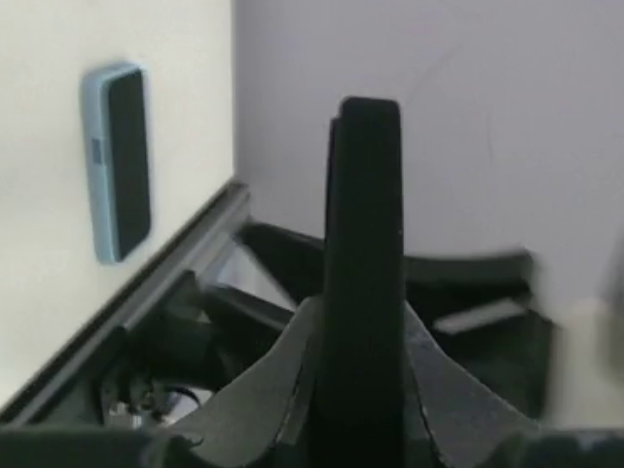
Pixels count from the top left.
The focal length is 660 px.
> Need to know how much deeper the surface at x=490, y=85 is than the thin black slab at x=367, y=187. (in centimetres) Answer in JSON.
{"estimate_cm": 64.2}
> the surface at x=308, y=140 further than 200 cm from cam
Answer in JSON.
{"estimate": false}
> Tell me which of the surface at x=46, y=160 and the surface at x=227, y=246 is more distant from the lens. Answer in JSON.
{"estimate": "surface at x=227, y=246"}
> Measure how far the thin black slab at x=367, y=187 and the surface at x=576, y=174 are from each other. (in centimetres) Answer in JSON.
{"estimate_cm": 73.1}
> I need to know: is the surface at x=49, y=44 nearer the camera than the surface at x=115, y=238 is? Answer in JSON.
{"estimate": true}
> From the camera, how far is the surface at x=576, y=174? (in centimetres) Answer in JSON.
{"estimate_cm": 77.0}
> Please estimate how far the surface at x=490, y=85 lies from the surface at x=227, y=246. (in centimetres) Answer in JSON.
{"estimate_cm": 36.6}
